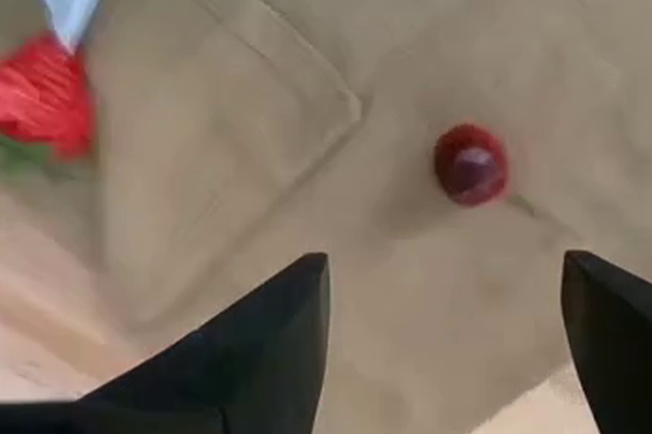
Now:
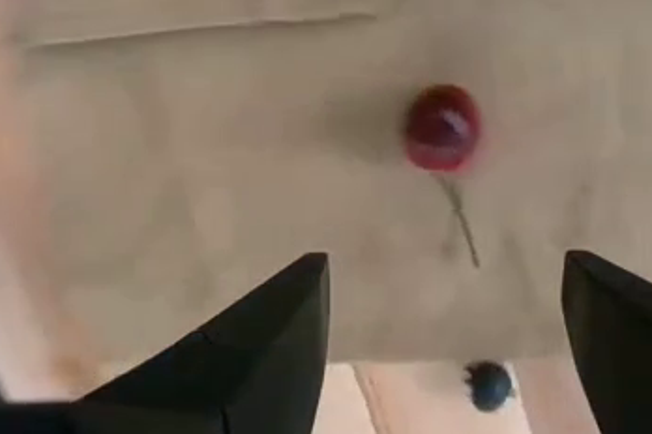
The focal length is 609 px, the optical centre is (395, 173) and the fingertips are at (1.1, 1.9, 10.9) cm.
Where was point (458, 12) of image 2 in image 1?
[421, 64]
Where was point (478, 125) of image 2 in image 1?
[497, 141]
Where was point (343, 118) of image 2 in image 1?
[392, 207]
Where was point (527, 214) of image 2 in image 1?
[590, 174]
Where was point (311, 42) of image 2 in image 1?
[328, 174]
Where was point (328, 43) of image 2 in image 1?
[341, 166]
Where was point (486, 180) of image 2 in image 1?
[538, 175]
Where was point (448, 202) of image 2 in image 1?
[523, 212]
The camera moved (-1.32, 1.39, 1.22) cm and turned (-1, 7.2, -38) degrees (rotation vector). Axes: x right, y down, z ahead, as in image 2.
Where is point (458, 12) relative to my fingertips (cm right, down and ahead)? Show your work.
Match in image 1: (421, 64)
Lens distortion: small
Without the rotation = (421, 64) rotated by (1, -7.2, 38) degrees = (415, 69)
Shift in y = 69 - 12 = 57 px
Pixels from centre = 69 - 173 = -104 px
Depth = (focal length * move down - pixels from centre * move ahead) / shift = (609 * 1.39 - (-104) * 1.22) / 57 = (846.51 - (-126.88)) / 57 = 973.39 / 57 = 17.1 cm
Right of the camera = (x - centre x) * depth / focal length = (458 - 395) * 17.1 / 609 = 1.8 cm
Down from the camera = (y - centre y) * depth / focal length = (12 - 173) * 17.1 / 609 = -4.5 cm
Offset = (right, down, depth) - fingertips = (1.8, -4.5, 17.1) - (1.1, 1.9, 10.9) = (0.7, -6.4, 6.2) cm
Between the fingers? no
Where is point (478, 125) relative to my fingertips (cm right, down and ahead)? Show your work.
Match in image 1: (497, 141)
Lens distortion: small
Without the rotation = (497, 141) rotated by (1, -7.2, 38) degrees = (426, 176)
Shift in x = 426 - 478 = -52 px
Pixels from centre = 426 - 395 = 31 px
Depth = (focal length * move right - pixels from centre * move ahead) / shift = (609 * (-1.32) - 31 * 1.22) / (-52) = (-803.88 - 37.82) / (-52) = -841.7 / (-52) = 16.2 cm
Right of the camera = (x - centre x) * depth / focal length = (478 - 395) * 16.2 / 609 = 2.2 cm
Down from the camera = (y - centre y) * depth / focal length = (125 - 173) * 16.2 / 609 = -1.3 cm
Offset = (right, down, depth) - fingertips = (2.2, -1.3, 16.2) - (1.1, 1.9, 10.9) = (1.1, -3.2, 5.3) cm
Between the fingers? no
